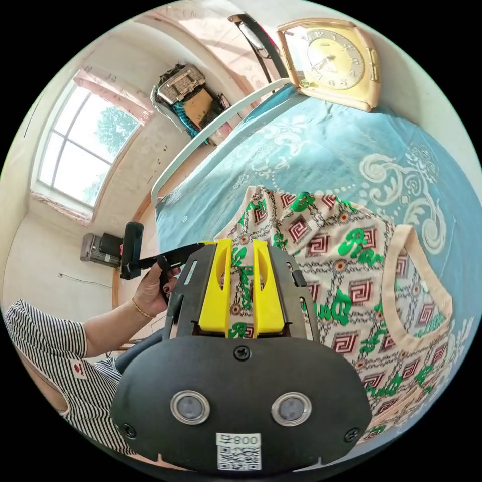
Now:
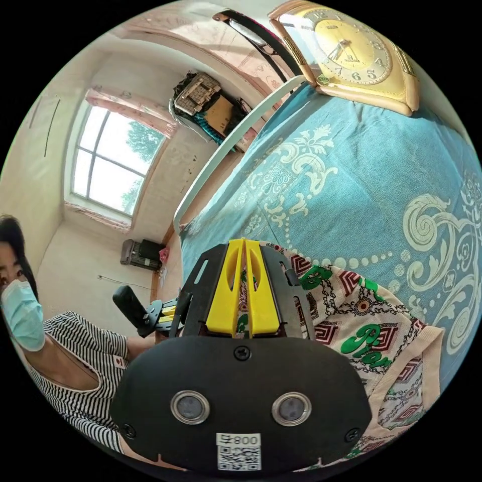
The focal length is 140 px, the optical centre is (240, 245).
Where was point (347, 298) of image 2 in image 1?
[330, 212]
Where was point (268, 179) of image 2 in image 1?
[253, 149]
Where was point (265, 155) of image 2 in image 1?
[250, 134]
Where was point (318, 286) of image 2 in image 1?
[306, 209]
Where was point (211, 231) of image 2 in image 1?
[194, 196]
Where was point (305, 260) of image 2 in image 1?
[292, 196]
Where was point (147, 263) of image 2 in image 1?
[107, 259]
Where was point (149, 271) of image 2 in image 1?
[110, 267]
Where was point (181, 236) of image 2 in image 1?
[157, 208]
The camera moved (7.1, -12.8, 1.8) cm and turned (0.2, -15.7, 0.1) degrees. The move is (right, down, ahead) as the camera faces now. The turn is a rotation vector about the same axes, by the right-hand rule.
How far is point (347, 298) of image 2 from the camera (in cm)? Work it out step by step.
Match in image 1: (330, 212)
Lens distortion: too large to triangulate
Depth by eye: about 14.5 cm
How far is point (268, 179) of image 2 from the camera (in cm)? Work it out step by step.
Match in image 1: (253, 149)
Lens distortion: too large to triangulate
Depth by eye: about 34.0 cm
